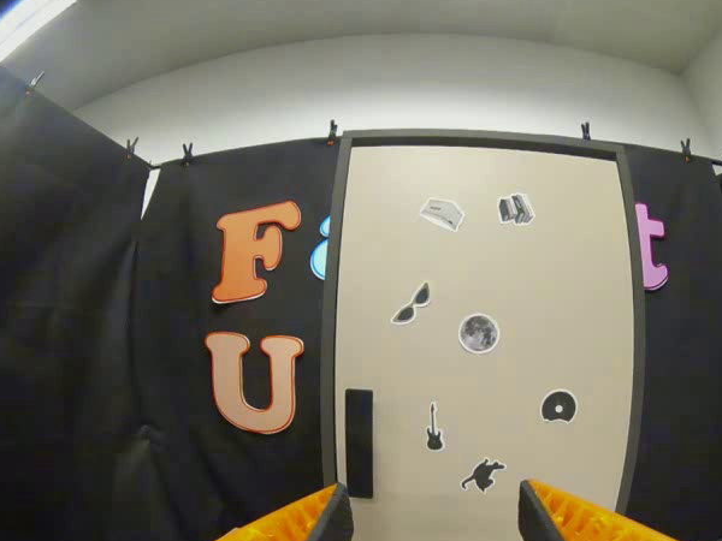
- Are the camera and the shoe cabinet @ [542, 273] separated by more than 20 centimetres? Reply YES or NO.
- YES
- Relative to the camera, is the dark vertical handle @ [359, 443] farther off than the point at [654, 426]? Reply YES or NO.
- NO
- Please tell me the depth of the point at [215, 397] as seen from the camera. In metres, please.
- Around 0.984 metres.
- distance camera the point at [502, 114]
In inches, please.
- I'd estimate 55.1 inches.
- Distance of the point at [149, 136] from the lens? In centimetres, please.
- Roughly 169.0 centimetres.
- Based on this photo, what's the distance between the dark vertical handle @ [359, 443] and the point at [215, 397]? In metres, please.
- I get 0.757 metres.
